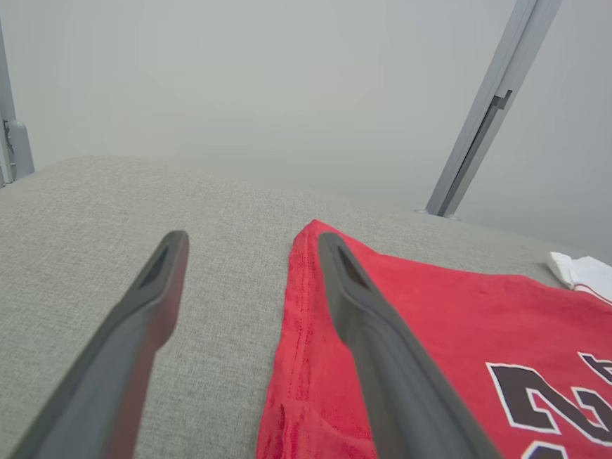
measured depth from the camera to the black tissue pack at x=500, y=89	not in view
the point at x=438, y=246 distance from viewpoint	37.7 centimeters
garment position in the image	x=482, y=327
